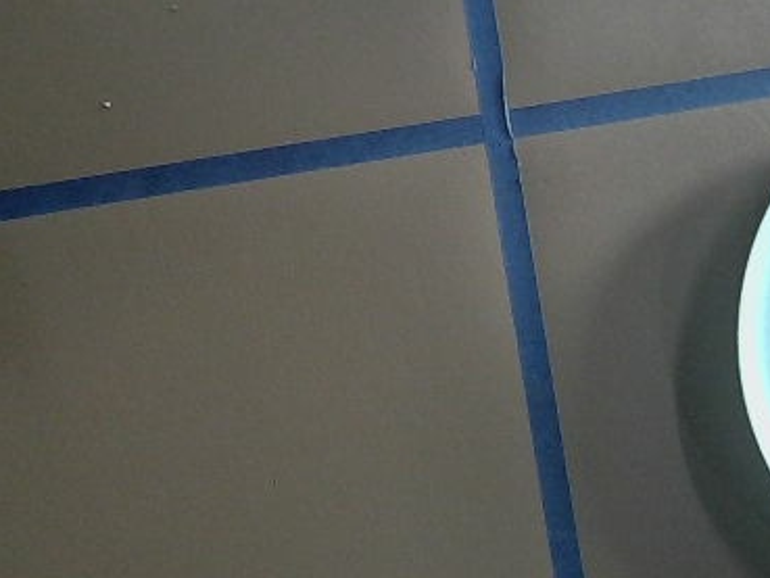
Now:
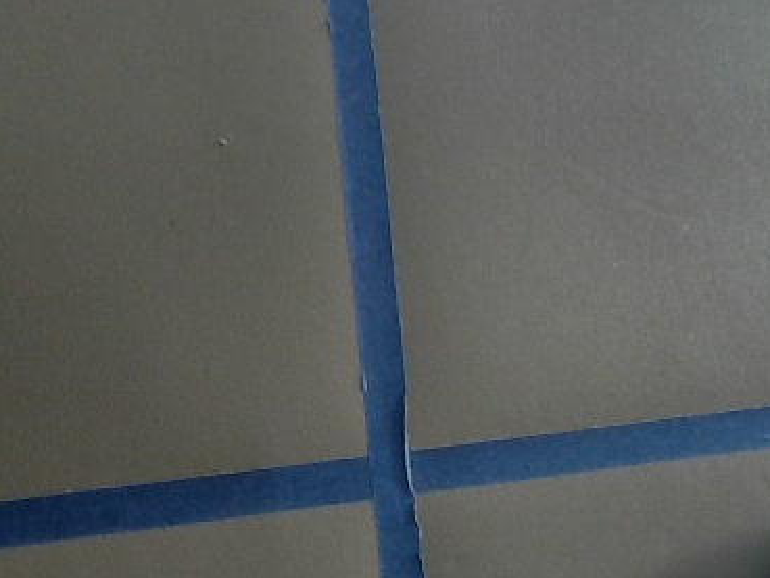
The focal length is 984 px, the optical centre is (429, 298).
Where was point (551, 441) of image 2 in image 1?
[608, 98]
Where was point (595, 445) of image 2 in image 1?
[639, 100]
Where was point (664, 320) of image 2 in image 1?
[686, 9]
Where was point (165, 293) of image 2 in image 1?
[339, 11]
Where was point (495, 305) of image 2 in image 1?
[563, 6]
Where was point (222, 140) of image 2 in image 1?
out of view
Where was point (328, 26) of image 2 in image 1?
out of view
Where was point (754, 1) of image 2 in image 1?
out of view
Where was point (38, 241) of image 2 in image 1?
out of view
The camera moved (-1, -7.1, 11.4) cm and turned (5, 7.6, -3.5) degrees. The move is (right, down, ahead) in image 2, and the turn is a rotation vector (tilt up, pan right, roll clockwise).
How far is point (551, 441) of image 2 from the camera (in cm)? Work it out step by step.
Same point in image 1: (608, 98)
Lens distortion: small
Corrected for the turn = (608, 98) rotated by (-5, -7.6, 3.5) degrees = (483, 196)
Parallax in y = 196 − 441 = -245 px
Pixels from centre = 196 − 298 = -102 px
Depth = (focal length × move down − pixels from centre × move ahead) ÷ parallax = (984 × (-7.1) − (-102) × 11.4) ÷ (-245) = (-6986.4 − (-1162.8)) ÷ (-245) = -5823.6 ÷ (-245) = 23.8 cm
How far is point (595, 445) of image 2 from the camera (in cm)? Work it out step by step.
Same point in image 1: (639, 100)
Lens distortion: small
Corrected for the turn = (639, 100) rotated by (-5, -7.6, 3.5) degrees = (512, 200)
Parallax in y = 200 − 445 = -245 px
Pixels from centre = 200 − 298 = -98 px
Depth = (focal length × move down − pixels from centre × move ahead) ÷ parallax = (984 × (-7.1) − (-98) × 11.4) ÷ (-245) = (-6986.4 − (-1117.2)) ÷ (-245) = -5869.2 ÷ (-245) = 24.0 cm
